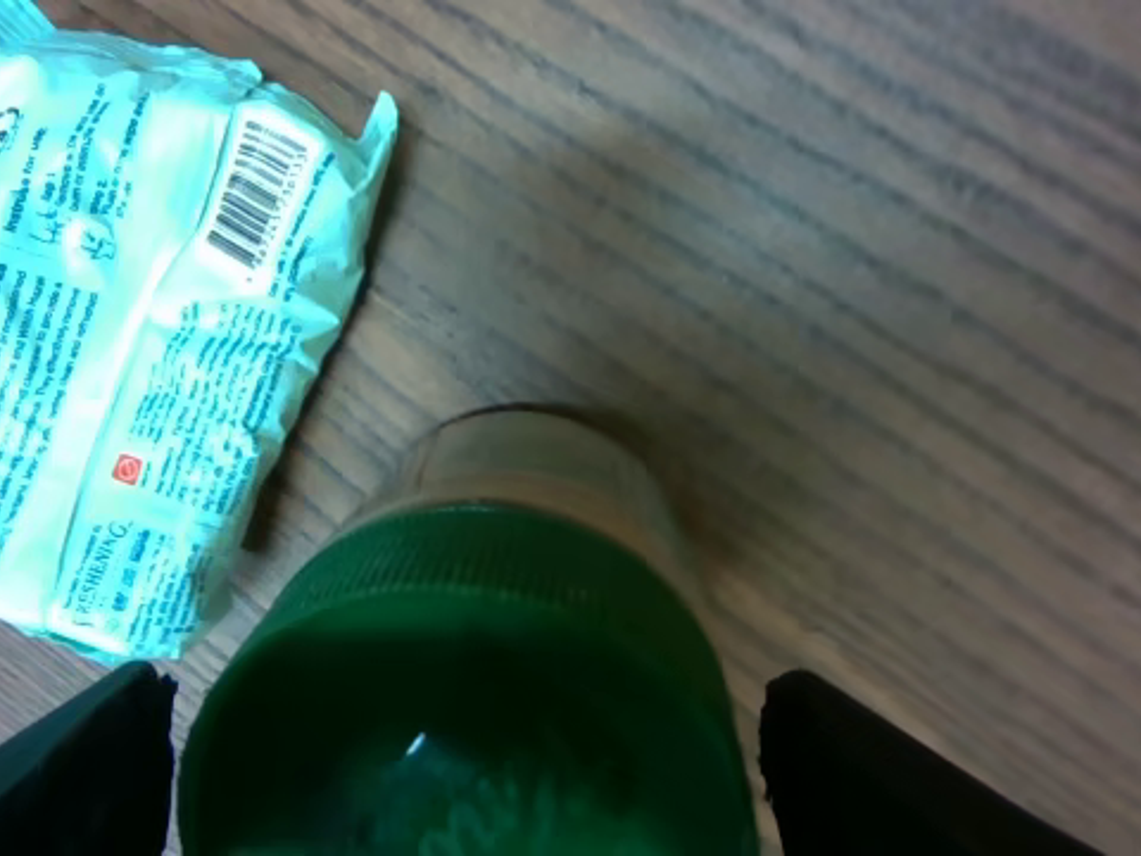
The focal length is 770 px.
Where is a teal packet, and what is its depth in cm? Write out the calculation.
Position in the image: (174, 191)
Endpoints: (28, 630), (182, 48)
Apparent size = sqrt((182 - 28)^2 + (630 - 48)^2) = 602 px
Real size ≈ 11.3 cm
Distance from the camera = focal length * real size / apparent size = 770 * 11.3 / 602 = 14.5 cm
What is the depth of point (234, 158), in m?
0.136
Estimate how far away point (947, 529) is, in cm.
15.4
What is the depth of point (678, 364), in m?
0.155
